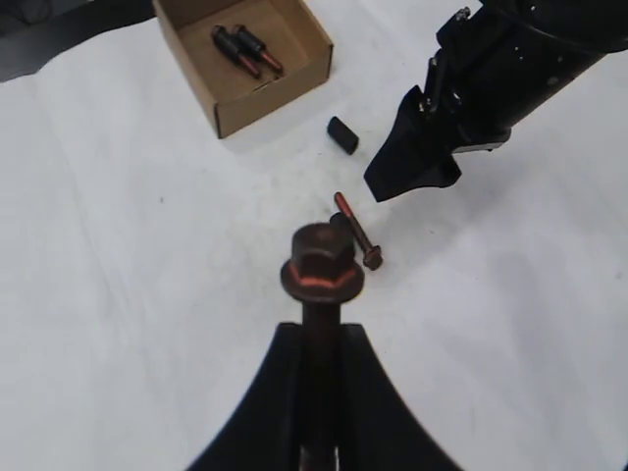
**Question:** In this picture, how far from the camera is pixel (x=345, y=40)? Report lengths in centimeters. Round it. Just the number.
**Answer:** 54

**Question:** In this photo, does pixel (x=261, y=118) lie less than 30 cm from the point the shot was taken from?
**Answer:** No.

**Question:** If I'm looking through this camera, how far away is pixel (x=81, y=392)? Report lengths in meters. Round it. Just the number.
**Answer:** 0.35

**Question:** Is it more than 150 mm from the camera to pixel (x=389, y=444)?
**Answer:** No.

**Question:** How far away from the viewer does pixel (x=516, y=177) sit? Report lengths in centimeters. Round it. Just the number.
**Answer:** 46

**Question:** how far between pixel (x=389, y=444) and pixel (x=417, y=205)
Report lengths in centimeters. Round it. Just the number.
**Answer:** 38

